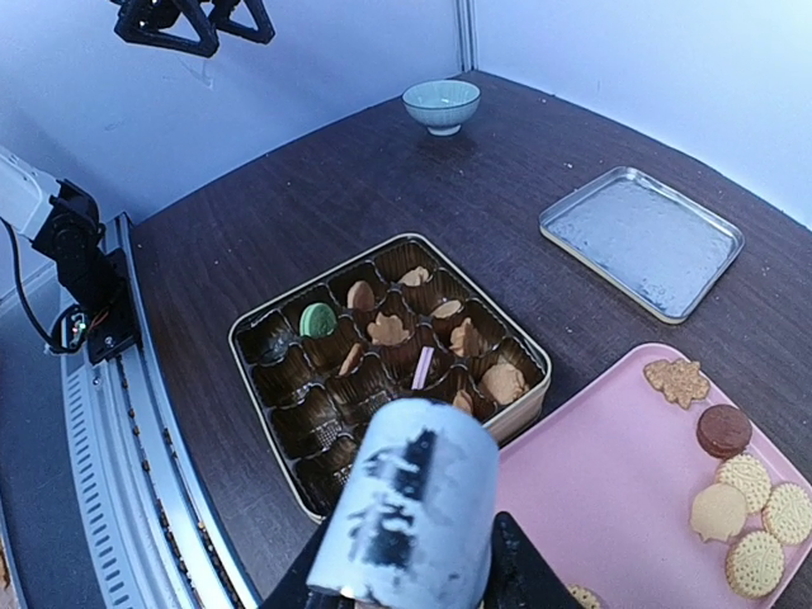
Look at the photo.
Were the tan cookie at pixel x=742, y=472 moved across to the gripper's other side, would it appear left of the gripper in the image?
yes

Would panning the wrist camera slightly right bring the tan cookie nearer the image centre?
yes

